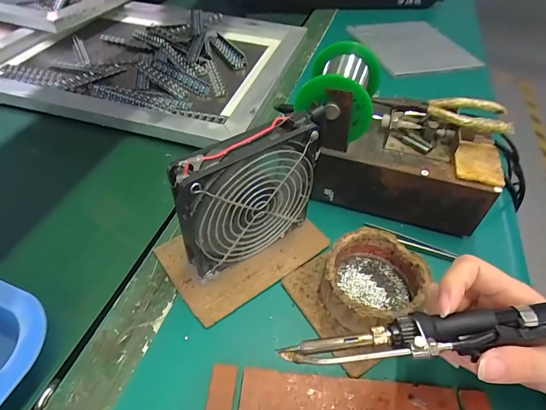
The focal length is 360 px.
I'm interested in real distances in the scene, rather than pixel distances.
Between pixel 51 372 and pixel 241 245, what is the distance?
0.587 ft

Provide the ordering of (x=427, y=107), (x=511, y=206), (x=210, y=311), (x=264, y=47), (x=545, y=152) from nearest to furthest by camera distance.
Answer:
(x=210, y=311) → (x=427, y=107) → (x=511, y=206) → (x=264, y=47) → (x=545, y=152)

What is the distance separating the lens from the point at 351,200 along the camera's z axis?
0.381 m

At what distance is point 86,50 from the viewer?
615 millimetres

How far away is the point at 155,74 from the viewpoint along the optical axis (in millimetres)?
549

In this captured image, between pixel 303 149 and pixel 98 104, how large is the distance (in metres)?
0.320

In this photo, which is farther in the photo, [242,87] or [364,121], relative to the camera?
[242,87]

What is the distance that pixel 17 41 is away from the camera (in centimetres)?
57.9

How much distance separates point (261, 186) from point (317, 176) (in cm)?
10.7

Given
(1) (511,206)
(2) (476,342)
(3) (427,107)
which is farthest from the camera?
(1) (511,206)

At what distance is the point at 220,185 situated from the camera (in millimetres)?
254

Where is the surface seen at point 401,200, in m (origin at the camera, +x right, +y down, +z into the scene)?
(0.129, -0.004, 0.364)

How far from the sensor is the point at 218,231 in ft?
0.938

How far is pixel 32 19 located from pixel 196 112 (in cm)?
38.6

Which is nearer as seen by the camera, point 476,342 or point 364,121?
point 476,342

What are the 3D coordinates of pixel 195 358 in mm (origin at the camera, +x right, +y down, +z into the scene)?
(-59, 118, 278)

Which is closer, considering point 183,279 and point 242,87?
point 183,279

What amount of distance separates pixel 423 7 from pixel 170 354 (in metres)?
0.963

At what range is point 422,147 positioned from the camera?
352mm

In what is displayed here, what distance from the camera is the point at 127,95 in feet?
1.651

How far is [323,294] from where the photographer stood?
0.318 m

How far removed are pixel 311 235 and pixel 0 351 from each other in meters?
0.272

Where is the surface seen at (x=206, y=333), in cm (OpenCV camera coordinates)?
(-5.3, 10.3, 29.1)
